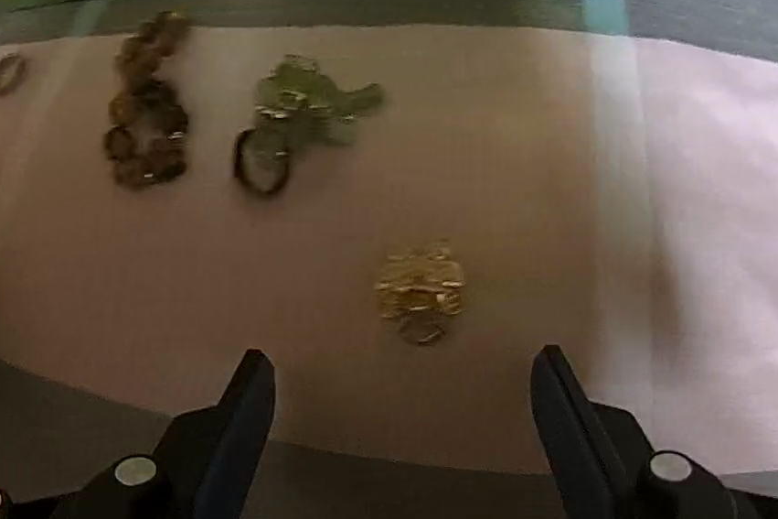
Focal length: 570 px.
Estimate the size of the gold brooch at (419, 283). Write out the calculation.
Actual size ≈ 2.4 cm
Edges: (413, 250), (431, 343)
Apparent size = √((431 − 413)² + (343 − 250)²) = 95 px
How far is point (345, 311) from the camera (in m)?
0.141
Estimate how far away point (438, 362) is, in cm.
13.4
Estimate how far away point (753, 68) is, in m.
0.160
